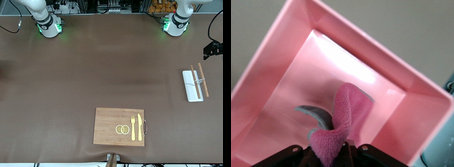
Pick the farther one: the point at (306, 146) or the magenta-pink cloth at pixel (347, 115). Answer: The point at (306, 146).
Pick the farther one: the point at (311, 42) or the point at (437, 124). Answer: The point at (311, 42).
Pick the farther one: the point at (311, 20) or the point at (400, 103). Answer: The point at (400, 103).
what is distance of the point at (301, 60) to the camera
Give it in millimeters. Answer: About 247 mm.
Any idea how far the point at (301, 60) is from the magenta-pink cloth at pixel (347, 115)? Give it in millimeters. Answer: About 156 mm.
